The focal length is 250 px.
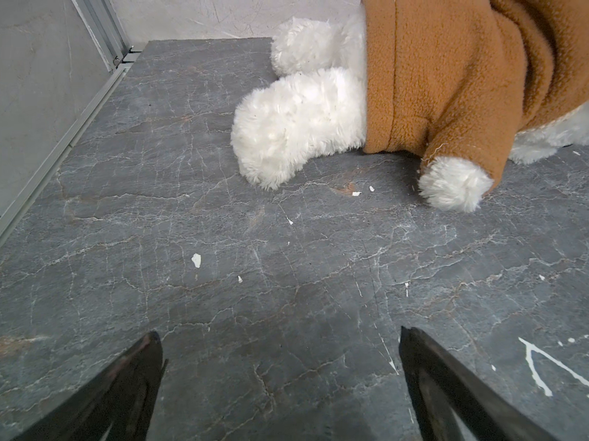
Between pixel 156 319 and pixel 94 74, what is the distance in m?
0.38

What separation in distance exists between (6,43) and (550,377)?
1.664 ft

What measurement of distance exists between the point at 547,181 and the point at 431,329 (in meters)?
0.17

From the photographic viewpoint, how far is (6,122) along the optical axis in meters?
0.24

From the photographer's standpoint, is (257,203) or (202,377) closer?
(202,377)

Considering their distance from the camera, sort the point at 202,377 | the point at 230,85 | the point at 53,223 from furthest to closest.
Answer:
the point at 230,85 → the point at 53,223 → the point at 202,377

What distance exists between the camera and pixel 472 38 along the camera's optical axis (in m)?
0.15

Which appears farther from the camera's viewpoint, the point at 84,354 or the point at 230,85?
the point at 230,85

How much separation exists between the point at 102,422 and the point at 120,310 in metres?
0.10

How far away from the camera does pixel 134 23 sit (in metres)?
0.35

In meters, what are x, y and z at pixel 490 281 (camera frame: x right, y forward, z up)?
(0.124, 0.165, -0.036)

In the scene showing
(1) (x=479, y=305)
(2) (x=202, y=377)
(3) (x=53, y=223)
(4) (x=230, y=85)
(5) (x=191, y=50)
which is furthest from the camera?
(5) (x=191, y=50)

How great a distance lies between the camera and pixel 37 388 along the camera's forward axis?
0.427ft

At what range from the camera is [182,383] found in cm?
13.3

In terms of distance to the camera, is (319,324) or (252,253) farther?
(252,253)

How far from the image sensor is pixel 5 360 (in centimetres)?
13.6

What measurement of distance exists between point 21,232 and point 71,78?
23.9cm

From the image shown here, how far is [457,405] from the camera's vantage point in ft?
0.23

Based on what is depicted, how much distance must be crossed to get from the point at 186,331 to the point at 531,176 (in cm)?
28.4

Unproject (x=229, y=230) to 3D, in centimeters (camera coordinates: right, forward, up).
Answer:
(-4.8, 18.1, -0.6)

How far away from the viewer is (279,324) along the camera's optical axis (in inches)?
5.87

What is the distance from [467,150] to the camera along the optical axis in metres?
0.15

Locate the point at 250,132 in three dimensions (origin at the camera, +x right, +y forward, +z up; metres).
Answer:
(-0.031, 0.168, 0.057)
